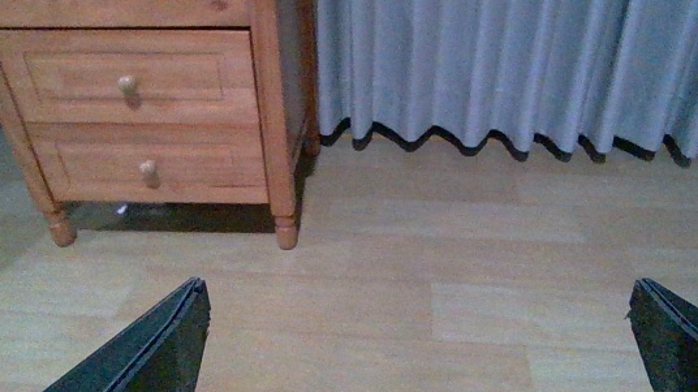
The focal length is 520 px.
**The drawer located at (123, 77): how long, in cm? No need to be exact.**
37 centimeters

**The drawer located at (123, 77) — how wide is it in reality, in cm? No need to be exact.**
14 centimeters

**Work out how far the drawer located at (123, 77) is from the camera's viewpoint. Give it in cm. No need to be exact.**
77 centimeters

